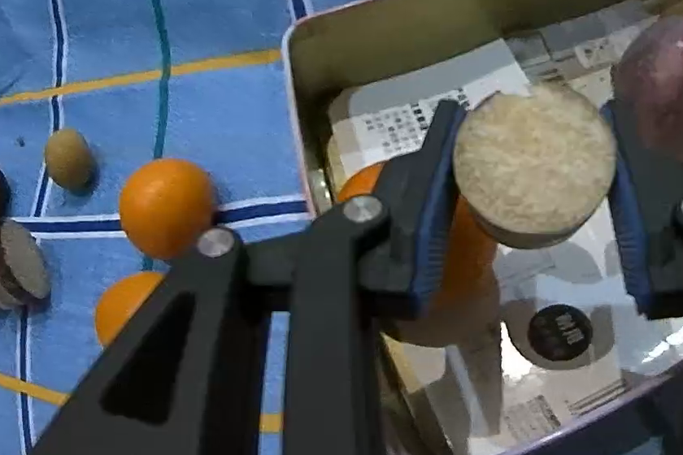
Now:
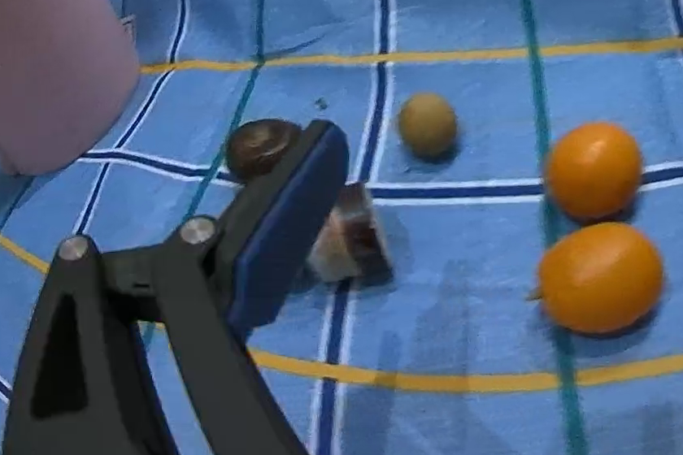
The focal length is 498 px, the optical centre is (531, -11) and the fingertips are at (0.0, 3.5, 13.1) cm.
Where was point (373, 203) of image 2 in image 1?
[30, 238]
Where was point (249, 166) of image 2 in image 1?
out of view
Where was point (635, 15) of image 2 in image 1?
[258, 21]
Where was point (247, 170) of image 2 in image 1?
out of view
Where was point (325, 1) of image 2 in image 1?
[21, 38]
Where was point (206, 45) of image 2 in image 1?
out of view
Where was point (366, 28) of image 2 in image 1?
[47, 61]
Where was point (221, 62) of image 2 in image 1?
out of view
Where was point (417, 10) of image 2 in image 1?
[81, 39]
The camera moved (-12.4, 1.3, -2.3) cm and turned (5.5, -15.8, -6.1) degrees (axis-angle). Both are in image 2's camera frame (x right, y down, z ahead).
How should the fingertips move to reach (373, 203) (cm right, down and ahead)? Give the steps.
In image 1: (30, 238)
Lens distortion: too large to triangulate
Depth: about 18.2 cm
Right of the camera: about -6.4 cm
Down from the camera: about 8.7 cm
From the fingertips = (right, down, depth) - fingertips = (-6.4, 8.7, 18.2) - (0.0, 3.5, 13.1) = (-6.4, 5.2, 5.1) cm
If I closed now, would that point be between the fingertips? no
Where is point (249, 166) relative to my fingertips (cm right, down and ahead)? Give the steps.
In image 1: out of view, so can't triangulate
Depth: about 17.2 cm
Right of the camera: about -11.6 cm
Down from the camera: about 7.3 cm
From the fingertips = (right, down, depth) - fingertips = (-11.6, 7.3, 17.2) - (0.0, 3.5, 13.1) = (-11.6, 3.8, 4.1) cm
If I closed now, would that point be between the fingertips? no
